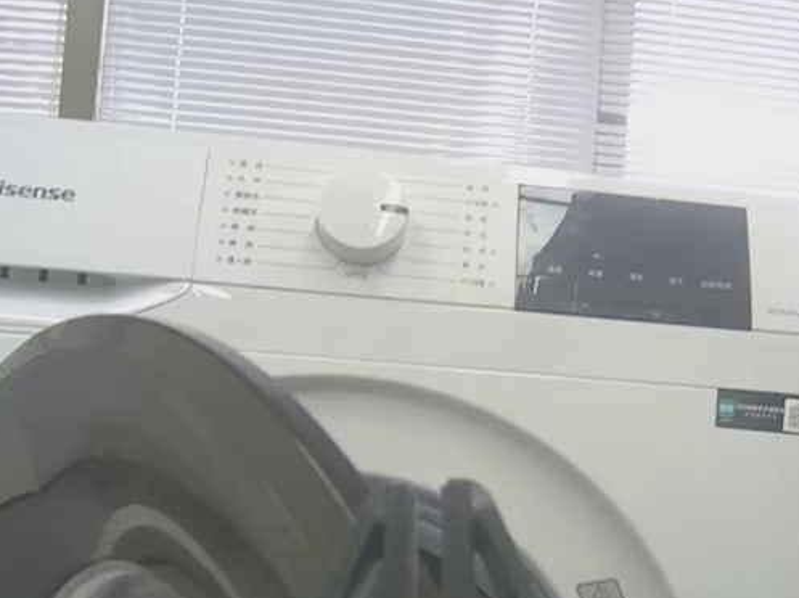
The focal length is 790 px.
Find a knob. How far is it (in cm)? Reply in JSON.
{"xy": [360, 219], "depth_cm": 46.8}
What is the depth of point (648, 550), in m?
0.492
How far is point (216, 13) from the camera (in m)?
1.599
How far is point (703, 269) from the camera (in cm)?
50.0
